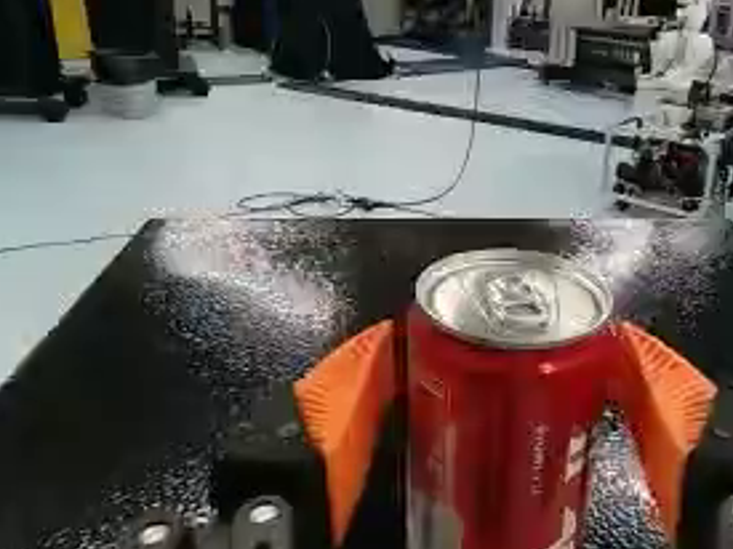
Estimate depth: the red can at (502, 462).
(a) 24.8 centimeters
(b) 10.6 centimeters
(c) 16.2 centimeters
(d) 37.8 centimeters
(c)
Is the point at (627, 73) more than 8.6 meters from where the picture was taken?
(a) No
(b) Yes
(a)
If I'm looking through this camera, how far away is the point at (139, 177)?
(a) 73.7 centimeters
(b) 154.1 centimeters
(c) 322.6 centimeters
(c)
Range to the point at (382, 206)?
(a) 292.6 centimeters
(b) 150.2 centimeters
(a)
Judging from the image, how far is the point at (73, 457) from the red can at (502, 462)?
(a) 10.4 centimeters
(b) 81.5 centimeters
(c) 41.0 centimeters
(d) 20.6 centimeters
(d)
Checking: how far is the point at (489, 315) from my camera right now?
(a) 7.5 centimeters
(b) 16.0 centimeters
(b)
